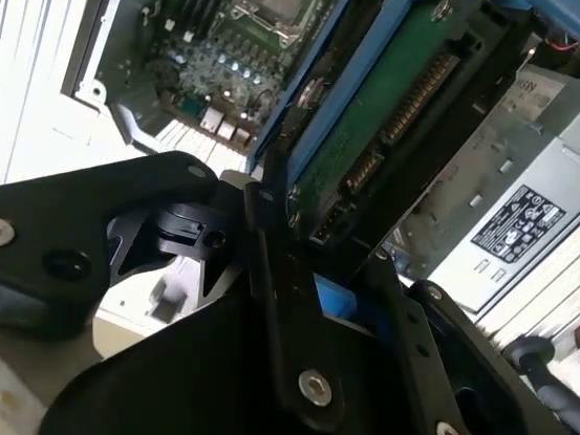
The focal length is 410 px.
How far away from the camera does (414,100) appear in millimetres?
97

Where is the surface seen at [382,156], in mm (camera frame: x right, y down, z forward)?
(23, -15, 102)

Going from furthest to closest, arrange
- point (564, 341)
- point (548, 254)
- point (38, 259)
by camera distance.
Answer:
point (564, 341) → point (548, 254) → point (38, 259)

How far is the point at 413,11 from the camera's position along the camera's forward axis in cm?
10.8

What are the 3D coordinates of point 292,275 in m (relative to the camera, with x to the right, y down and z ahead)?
(0.000, 0.012, 0.085)

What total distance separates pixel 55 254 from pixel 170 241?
0.035 metres

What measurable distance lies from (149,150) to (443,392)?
0.312 metres

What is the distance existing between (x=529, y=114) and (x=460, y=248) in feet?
0.432

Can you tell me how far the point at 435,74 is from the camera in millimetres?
94

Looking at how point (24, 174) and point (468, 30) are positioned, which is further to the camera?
point (24, 174)

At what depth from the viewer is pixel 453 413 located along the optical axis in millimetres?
73

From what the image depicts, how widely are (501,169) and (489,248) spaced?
7.0 cm

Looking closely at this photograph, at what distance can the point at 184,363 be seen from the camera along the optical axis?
6.5 cm

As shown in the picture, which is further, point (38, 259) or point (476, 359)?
point (476, 359)

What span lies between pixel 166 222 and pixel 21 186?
3.1 centimetres

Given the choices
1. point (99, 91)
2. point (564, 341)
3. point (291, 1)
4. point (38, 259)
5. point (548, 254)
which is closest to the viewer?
point (38, 259)

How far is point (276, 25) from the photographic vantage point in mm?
413

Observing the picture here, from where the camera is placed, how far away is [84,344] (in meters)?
0.065

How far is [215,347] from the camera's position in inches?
2.79

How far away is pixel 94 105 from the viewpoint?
0.310 meters

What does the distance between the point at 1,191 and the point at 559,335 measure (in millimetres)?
754

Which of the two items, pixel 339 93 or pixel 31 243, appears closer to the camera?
pixel 31 243

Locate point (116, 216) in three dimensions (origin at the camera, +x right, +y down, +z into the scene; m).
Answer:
(-0.034, 0.000, 0.081)
